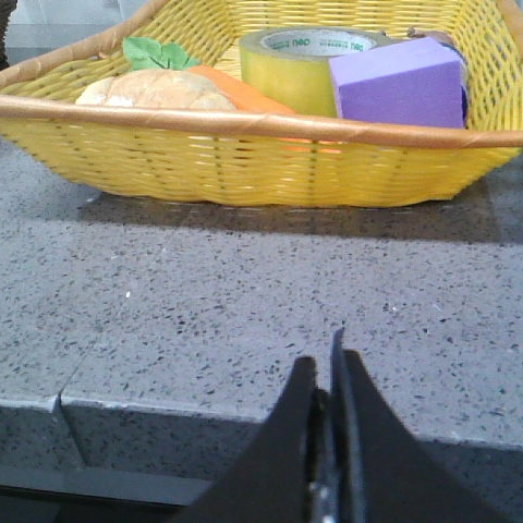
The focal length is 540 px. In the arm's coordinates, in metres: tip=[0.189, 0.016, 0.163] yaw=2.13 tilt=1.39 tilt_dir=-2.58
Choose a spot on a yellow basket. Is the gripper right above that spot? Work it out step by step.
Yellow basket: at (290, 131)
Going straight down, the gripper lands: below the picture
Error right in the picture ~ -0.014 m
Error up in the picture ~ 0.145 m
Picture right, in the arm's axes = (cos(yaw), sin(yaw)) = (cos(2.13), sin(2.13)) = (-0.531, 0.848)
Picture up, in the arm's axes = (-sin(yaw), cos(yaw)) = (-0.848, -0.531)
Move = error right * picture right + error up * picture up = -0.014 * (-0.531, 0.848) + 0.145 * (-0.848, -0.531) = (-0.116, -0.089) m
New position = tip + move = (0.189, 0.016) + (-0.116, -0.089) = (0.073, -0.073) m
Length of the move = sqrt((-0.116)**2 + (-0.089)**2) = 0.146 m
Lined up (within 0.02 m)? 0.146 >= 0.02, so no
